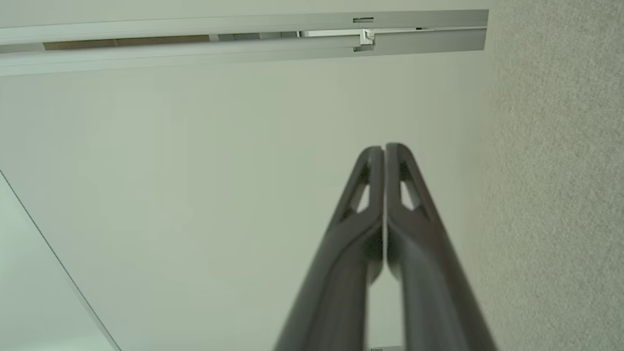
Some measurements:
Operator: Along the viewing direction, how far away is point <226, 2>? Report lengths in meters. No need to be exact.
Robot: 0.68 meters
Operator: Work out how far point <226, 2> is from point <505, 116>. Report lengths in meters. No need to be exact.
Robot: 0.52 meters
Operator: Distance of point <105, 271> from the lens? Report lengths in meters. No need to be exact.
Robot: 1.10 meters
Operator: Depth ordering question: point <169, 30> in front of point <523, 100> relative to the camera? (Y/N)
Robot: N
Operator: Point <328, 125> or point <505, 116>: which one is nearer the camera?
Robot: point <505, 116>
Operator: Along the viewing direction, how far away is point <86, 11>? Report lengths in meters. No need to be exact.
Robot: 0.70 meters
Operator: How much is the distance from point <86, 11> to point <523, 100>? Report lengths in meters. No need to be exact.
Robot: 0.70 meters
